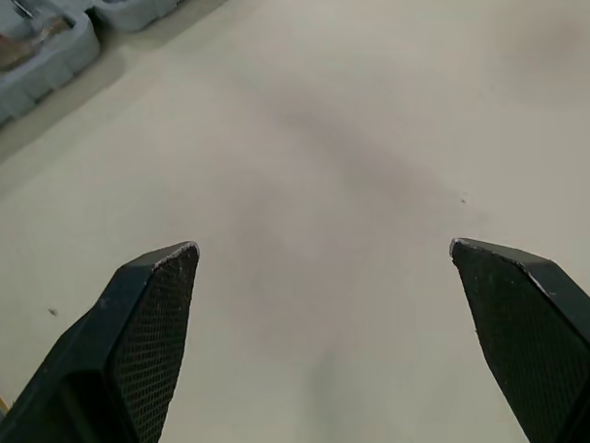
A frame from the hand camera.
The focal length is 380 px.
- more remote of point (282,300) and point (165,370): point (282,300)
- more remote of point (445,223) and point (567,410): point (445,223)
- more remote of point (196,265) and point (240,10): point (240,10)
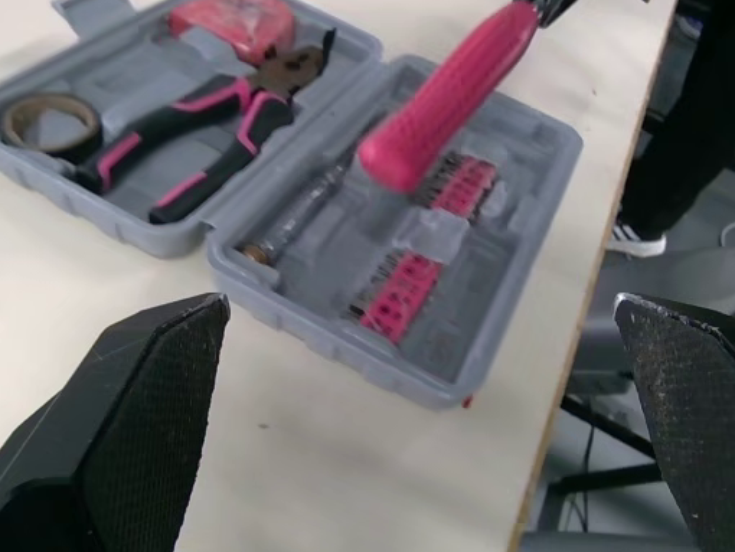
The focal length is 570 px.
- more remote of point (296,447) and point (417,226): point (417,226)
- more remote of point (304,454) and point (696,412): point (304,454)
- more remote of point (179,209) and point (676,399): point (179,209)
